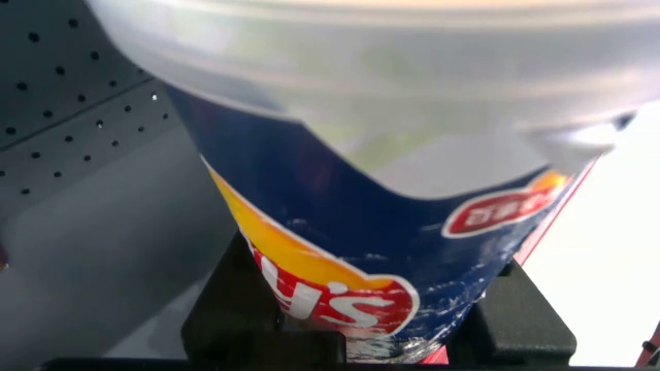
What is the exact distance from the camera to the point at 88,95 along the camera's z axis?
259mm

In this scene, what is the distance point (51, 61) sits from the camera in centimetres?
23.1

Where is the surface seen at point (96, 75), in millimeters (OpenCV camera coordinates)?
(-178, -88, 255)

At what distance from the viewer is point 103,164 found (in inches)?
11.71

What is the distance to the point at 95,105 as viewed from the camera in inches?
10.54

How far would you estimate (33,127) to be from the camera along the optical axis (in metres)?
0.246

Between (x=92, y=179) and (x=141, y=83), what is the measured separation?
95mm

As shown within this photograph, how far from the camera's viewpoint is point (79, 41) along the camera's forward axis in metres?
0.236

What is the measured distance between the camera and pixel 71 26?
22.9cm

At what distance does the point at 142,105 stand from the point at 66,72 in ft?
0.197

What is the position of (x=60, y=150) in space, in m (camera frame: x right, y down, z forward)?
(-0.214, -0.031, 0.266)

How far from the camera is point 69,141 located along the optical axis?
0.268m

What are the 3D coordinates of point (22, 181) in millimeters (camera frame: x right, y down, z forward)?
(-239, -6, 260)

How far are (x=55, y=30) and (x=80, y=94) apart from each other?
47 millimetres

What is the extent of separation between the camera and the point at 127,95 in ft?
0.919
